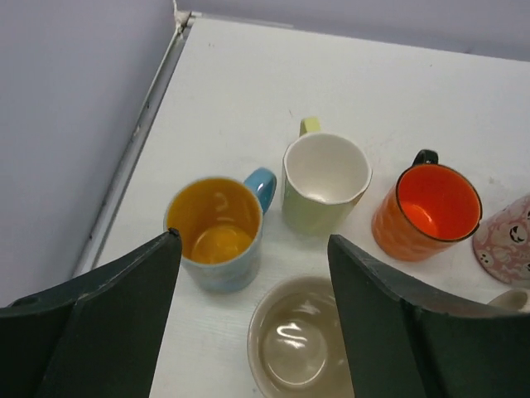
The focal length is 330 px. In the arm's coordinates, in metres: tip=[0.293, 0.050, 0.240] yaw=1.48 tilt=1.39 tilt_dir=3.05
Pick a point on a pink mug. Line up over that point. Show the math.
Pink mug: at (505, 240)
Spot straight below the gripper: (253, 320)
Offset right in the image: about 0.264 m
Offset up in the image: about 0.076 m
Image right, in the arm's axes = (cos(yaw), sin(yaw)) = (cos(1.48), sin(1.48)) = (0.091, 0.996)
Image up, in the arm's axes = (-sin(yaw), cos(yaw)) = (-0.996, 0.091)
Move = offset right * image right + offset up * image up = 0.264 * (0.091, 0.996) + 0.076 * (-0.996, 0.091) = (-0.052, 0.270) m
Target = tip + move = (0.293, 0.050) + (-0.052, 0.270) = (0.241, 0.320) m
Length of the move = sqrt((-0.052)^2 + 0.270^2) = 0.275 m
Already lined up (within 0.02 m)? 0.275 >= 0.02, so no
